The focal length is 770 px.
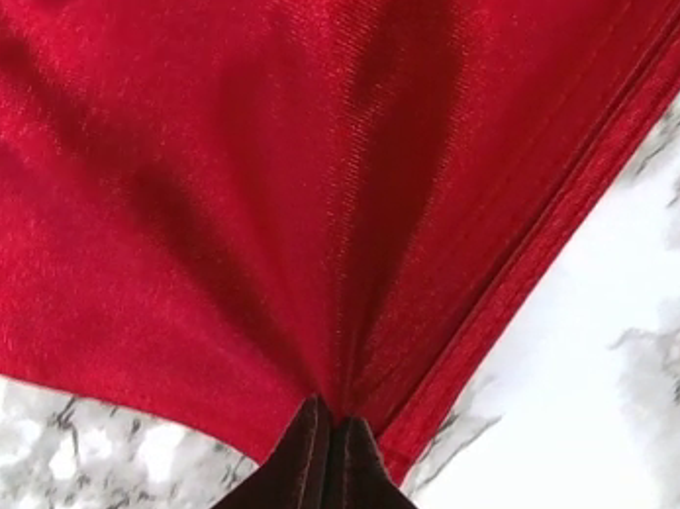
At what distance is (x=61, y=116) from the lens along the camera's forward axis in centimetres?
13.8

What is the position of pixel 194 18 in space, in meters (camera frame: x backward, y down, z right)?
(-0.129, -0.038, -0.023)

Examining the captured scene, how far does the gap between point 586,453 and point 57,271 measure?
0.396ft

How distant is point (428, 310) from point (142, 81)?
6.6 cm

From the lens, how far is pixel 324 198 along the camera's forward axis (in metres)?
0.14

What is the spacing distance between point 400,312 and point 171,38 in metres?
0.06

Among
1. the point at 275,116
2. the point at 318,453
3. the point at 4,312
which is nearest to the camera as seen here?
the point at 318,453

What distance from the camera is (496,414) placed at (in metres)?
0.17

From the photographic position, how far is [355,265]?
0.14m

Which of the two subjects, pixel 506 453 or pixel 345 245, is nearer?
pixel 345 245

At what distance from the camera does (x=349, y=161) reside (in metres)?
0.14

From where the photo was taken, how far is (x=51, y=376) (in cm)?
16.9

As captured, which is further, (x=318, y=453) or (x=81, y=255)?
(x=81, y=255)

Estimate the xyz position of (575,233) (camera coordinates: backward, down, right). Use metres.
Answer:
(-0.143, -0.004, 0.044)

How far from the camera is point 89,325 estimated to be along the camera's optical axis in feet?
0.53

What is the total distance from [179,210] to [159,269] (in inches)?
0.55

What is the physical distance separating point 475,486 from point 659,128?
9.2cm

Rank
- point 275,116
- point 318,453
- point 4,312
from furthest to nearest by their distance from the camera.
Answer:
1. point 4,312
2. point 275,116
3. point 318,453

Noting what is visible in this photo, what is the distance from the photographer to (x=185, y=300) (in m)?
0.15

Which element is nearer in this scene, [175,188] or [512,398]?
[175,188]

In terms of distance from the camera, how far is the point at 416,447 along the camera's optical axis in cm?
17.0

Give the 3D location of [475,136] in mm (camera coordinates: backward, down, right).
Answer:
(-134, -20, 23)
